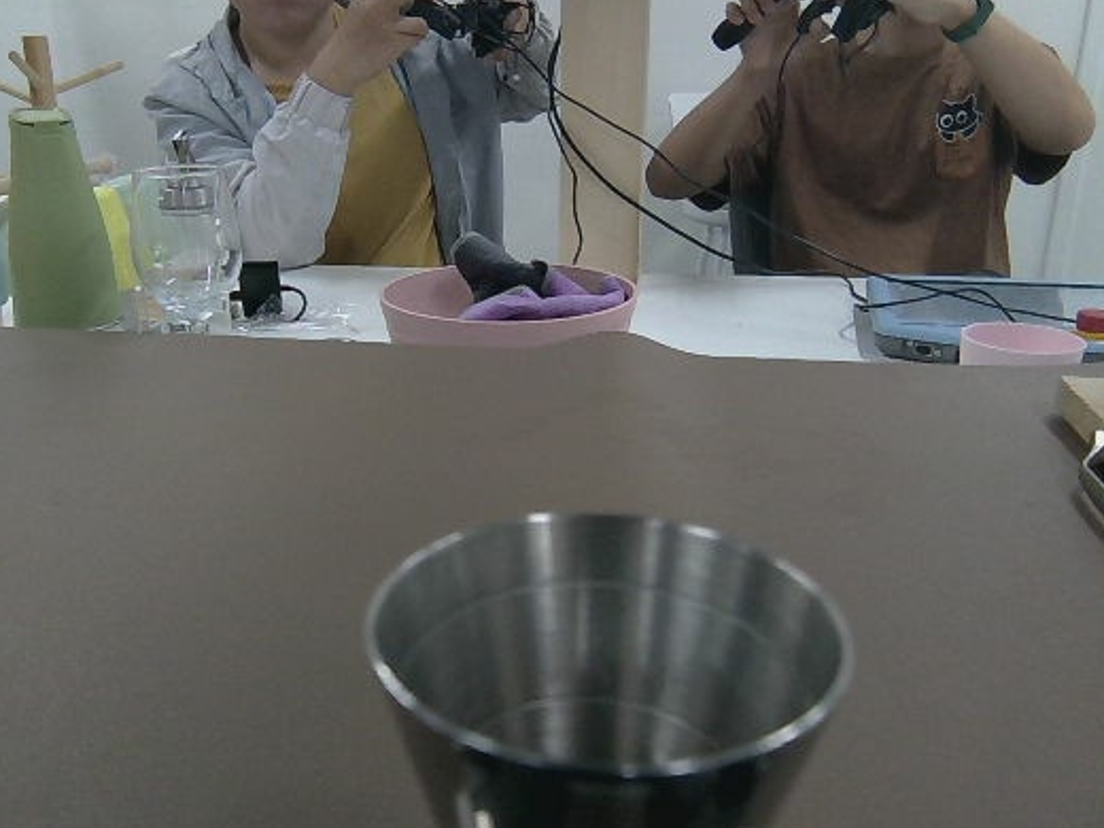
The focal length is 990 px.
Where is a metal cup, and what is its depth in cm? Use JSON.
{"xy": [608, 676], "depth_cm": 12.1}
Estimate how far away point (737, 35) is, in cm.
125.3
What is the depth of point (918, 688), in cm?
27.4
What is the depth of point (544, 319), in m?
0.695
